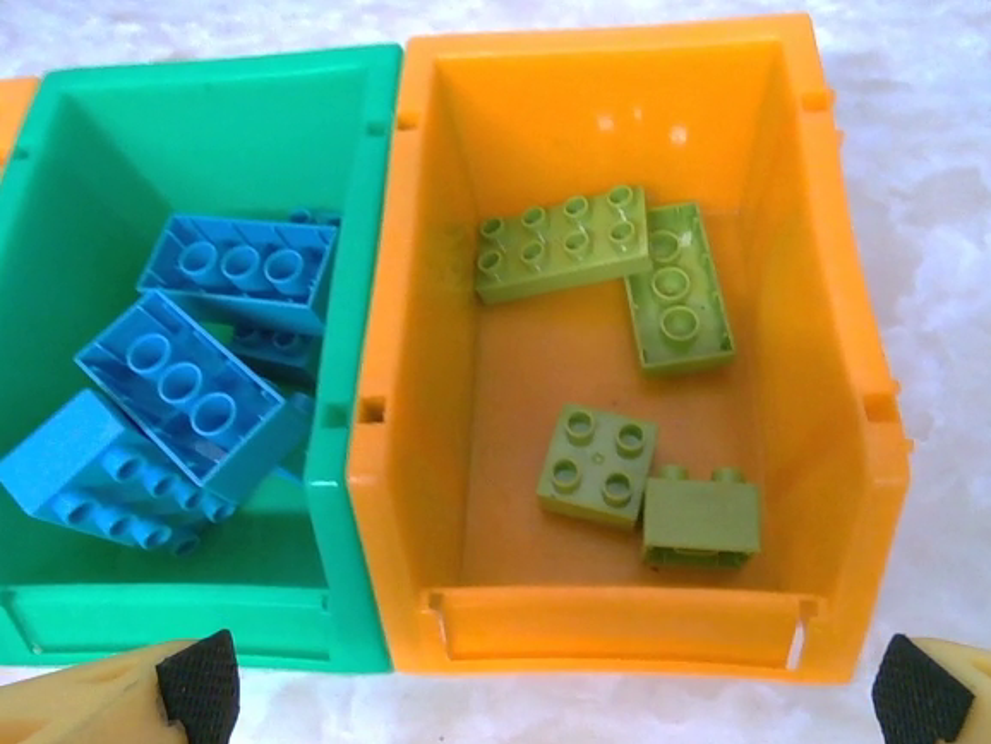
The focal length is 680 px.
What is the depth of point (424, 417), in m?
0.179
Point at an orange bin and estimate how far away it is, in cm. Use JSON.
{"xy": [707, 112], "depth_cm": 21.2}
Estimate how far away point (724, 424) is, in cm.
22.6
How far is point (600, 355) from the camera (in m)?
0.240
